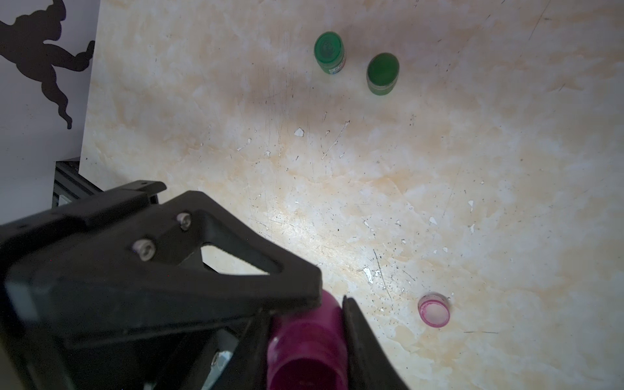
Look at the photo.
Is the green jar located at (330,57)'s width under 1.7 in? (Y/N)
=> Y
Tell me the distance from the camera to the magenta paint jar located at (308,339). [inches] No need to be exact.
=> 3
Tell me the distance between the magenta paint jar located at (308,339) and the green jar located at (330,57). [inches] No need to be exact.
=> 10
